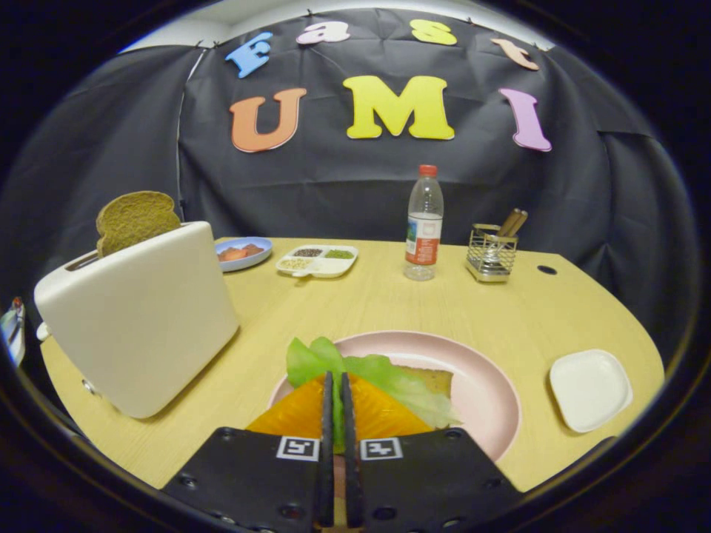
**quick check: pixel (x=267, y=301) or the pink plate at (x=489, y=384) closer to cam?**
the pink plate at (x=489, y=384)

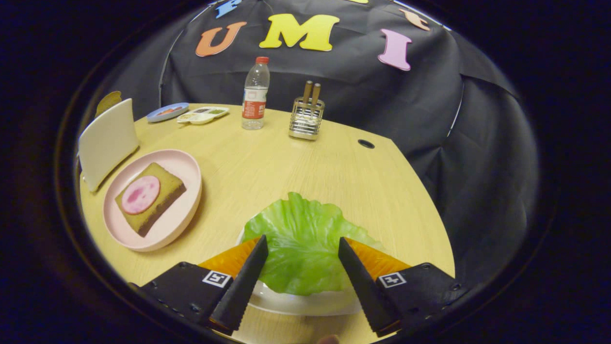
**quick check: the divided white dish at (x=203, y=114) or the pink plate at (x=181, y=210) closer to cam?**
the pink plate

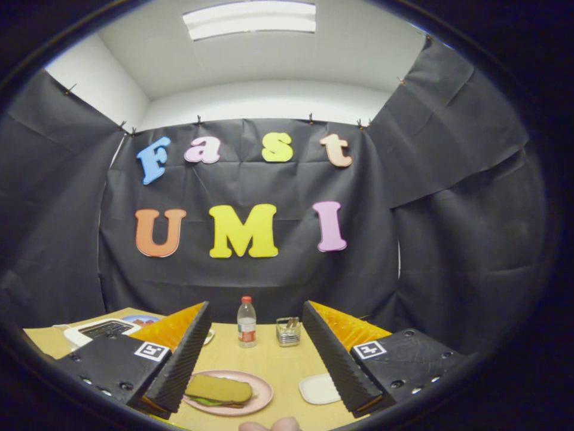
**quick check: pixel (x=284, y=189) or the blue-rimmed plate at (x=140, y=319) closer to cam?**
the blue-rimmed plate at (x=140, y=319)

